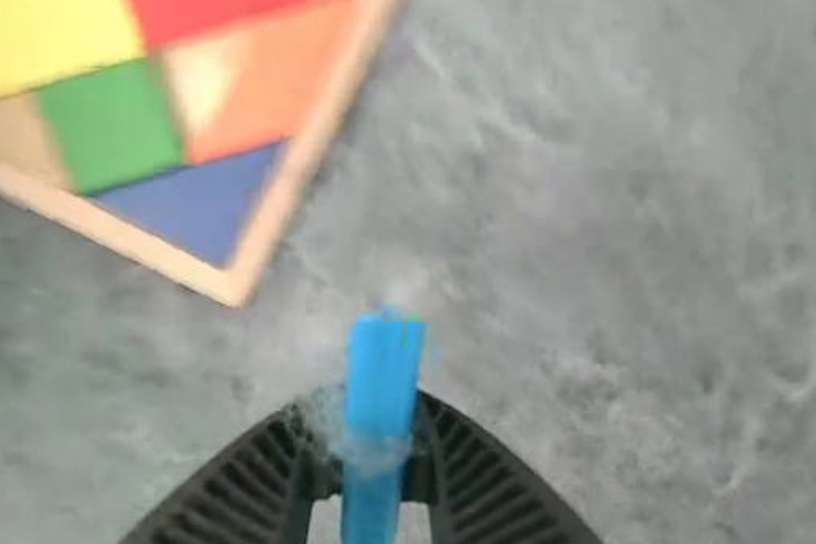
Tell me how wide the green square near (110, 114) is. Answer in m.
0.036 metres
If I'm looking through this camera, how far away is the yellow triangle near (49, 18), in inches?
8.7 inches
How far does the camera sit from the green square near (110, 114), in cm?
22.4 centimetres
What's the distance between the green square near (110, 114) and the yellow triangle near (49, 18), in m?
0.033 metres
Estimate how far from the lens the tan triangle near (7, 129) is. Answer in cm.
22.3 centimetres
